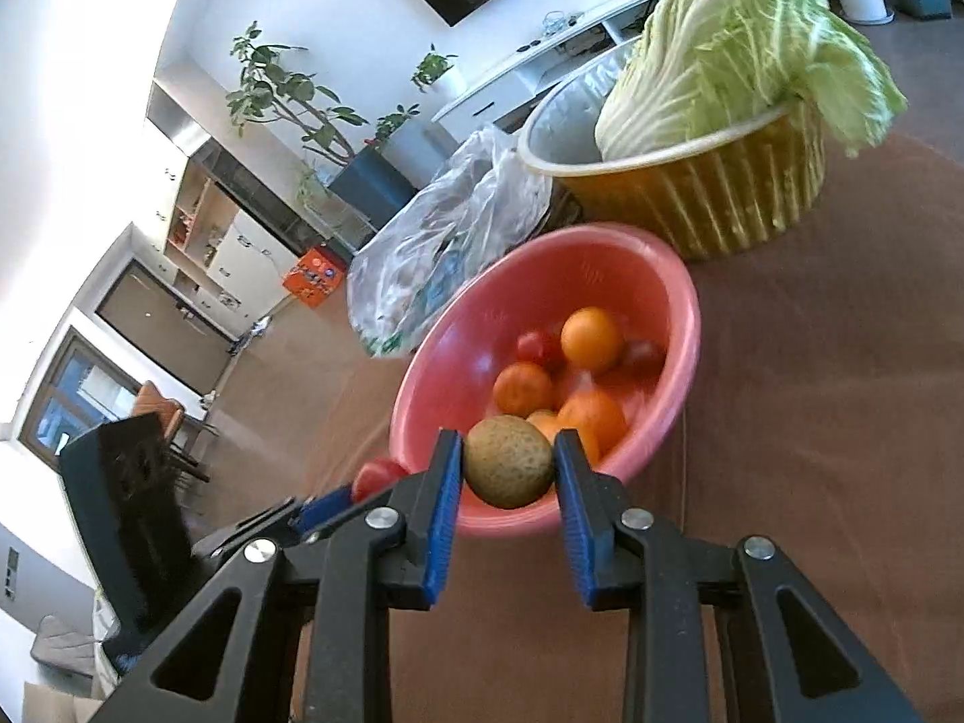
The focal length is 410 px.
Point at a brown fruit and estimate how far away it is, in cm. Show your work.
Location: (509, 472)
Edges: (503, 415), (512, 508)
Size in pixels = √((512 - 503)² + (508 - 415)²) = 93 px
Physical size ≈ 2.7 cm
Distance from the camera = focal length · physical size / size in pixels = 410 · 2.7 / 93 = 11.9 cm
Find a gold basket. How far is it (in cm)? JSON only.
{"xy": [722, 192], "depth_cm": 19.7}
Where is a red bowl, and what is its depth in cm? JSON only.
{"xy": [617, 268], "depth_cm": 23.5}
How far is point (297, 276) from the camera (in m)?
2.68
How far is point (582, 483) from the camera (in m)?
0.09
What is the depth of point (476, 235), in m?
0.31
